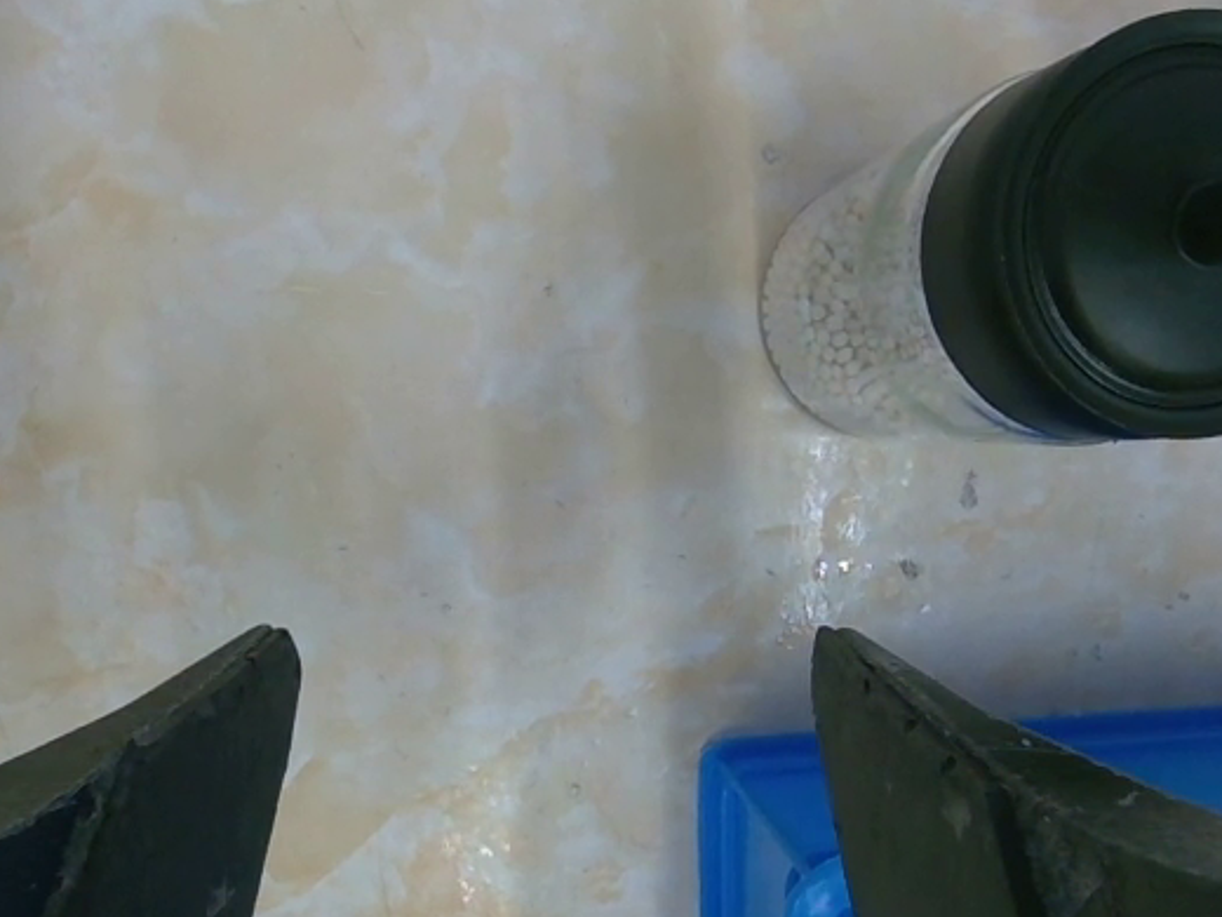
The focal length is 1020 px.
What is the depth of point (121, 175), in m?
0.233
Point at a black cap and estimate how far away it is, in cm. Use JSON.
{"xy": [1117, 339], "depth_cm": 14.4}
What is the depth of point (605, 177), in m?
0.244
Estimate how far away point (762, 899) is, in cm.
21.7
